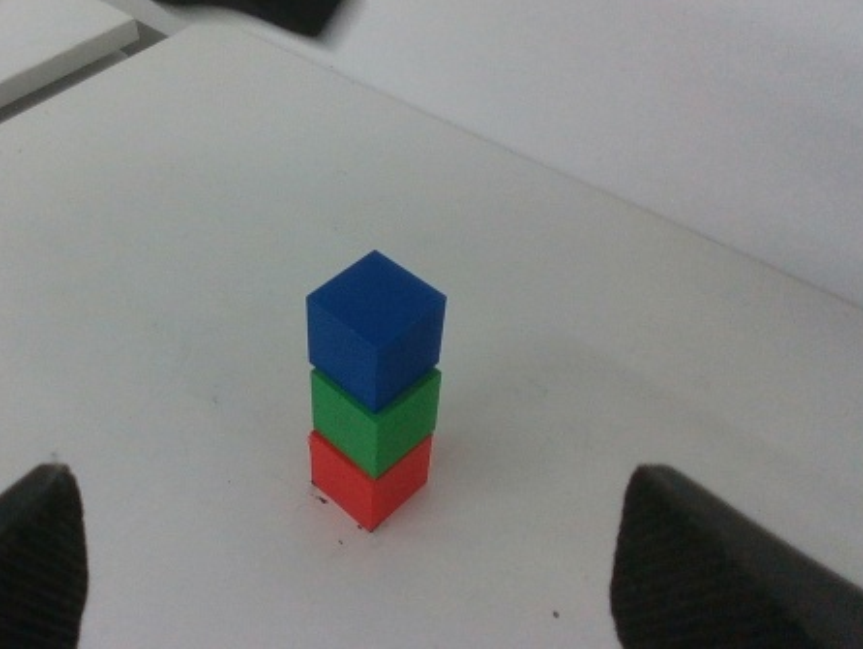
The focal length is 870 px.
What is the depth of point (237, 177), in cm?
73.0
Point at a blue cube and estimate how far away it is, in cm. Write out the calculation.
Pixel: (376, 309)
Edges: (322, 287), (428, 369)
Apparent span = sqrt((428 - 322)^2 + (369 - 287)^2) = 134 px
Real span: about 6.9 cm
Distance from the camera = focal length * real span / apparent span = 870 * 6.9 / 134 = 44.8 cm
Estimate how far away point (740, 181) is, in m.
0.628
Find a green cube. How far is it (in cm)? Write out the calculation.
Pixel: (368, 434)
Edges: (314, 424), (434, 422)
Apparent span = sqrt((434 - 314)^2 + (424 - 422)^2) = 120 px
Real span: about 6.6 cm
Distance from the camera = focal length * real span / apparent span = 870 * 6.6 / 120 = 47.9 cm
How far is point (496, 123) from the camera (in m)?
0.751
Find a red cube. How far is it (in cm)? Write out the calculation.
Pixel: (368, 496)
Edges: (312, 480), (425, 484)
Apparent span = sqrt((425 - 312)^2 + (484 - 480)^2) = 113 px
Real span: about 6.6 cm
Distance from the camera = focal length * real span / apparent span = 870 * 6.6 / 113 = 50.8 cm
